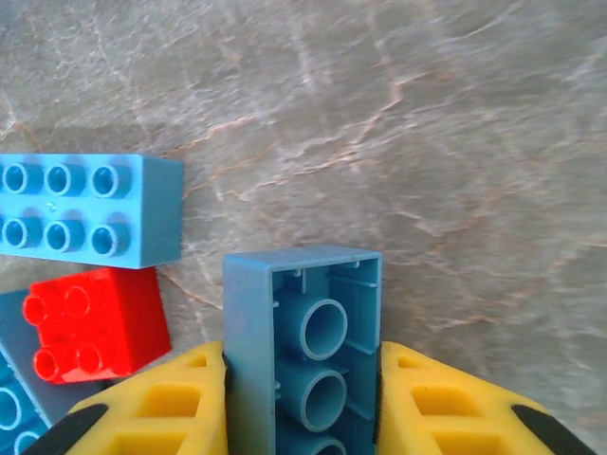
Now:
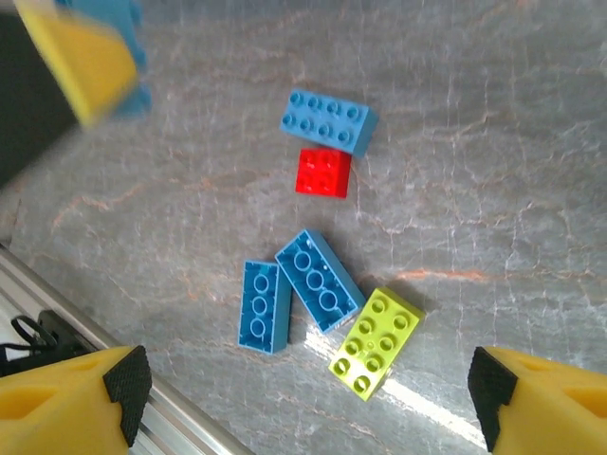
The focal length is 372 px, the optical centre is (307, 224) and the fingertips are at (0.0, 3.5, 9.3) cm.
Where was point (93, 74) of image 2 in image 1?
out of view
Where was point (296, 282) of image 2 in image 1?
out of view
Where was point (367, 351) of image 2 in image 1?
out of view
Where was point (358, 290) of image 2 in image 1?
out of view
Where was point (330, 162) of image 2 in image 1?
[92, 302]
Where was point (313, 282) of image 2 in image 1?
out of view
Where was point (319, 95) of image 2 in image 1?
[34, 156]
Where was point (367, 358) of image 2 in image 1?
out of view
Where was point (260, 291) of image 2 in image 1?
out of view
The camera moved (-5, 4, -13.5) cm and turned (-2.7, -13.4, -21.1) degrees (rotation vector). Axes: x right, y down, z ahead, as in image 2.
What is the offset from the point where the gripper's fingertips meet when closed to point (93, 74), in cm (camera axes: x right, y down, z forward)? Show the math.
In image 1: out of view, so can't triangulate
Estimated depth ≈ 12.0 cm
Right of the camera = (x − centre x) × depth / focal length = (93 − 307) × 12.0 / 372 = -6.9 cm
Down from the camera = (y − centre y) × depth / focal length = (74 − 224) × 12.0 / 372 = -4.8 cm
Offset = (right, down, depth) − fingertips = (-6.9, -4.8, 12.0) − (0.0, 3.5, 9.3) = (-6.9, -8.3, 2.7) cm
Between the fingers? no
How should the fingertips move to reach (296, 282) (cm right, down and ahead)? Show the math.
In image 1: out of view, so can't triangulate
Estimated depth ≈ 25.5 cm
Right of the camera = (x − centre x) × depth / focal length = (296 − 307) × 25.5 / 372 = -0.8 cm
Down from the camera = (y − centre y) × depth / focal length = (282 − 224) × 25.5 / 372 = 4.0 cm
Offset = (right, down, depth) − fingertips = (-0.8, 4.0, 25.5) − (0.0, 3.5, 9.3) = (-0.8, 0.5, 16.2) cm
Between the fingers? no
